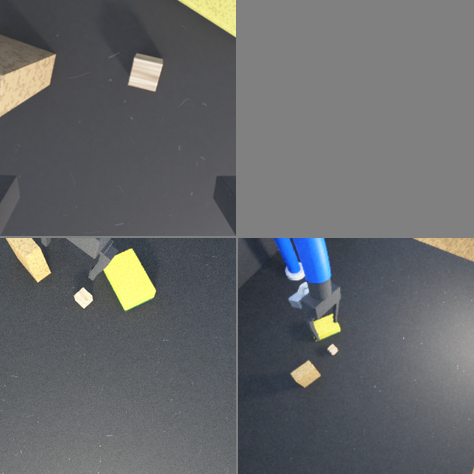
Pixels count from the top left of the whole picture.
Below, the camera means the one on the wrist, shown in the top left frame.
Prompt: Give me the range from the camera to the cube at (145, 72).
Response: around 221 mm

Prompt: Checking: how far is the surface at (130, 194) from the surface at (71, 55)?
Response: around 175 mm

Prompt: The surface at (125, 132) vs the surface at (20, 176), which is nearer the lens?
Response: the surface at (125, 132)

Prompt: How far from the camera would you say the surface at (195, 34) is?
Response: around 226 mm

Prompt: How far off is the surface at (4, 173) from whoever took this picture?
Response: around 328 mm

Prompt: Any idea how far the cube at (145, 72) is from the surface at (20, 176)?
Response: around 216 mm

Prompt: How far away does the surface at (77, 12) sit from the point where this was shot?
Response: around 235 mm

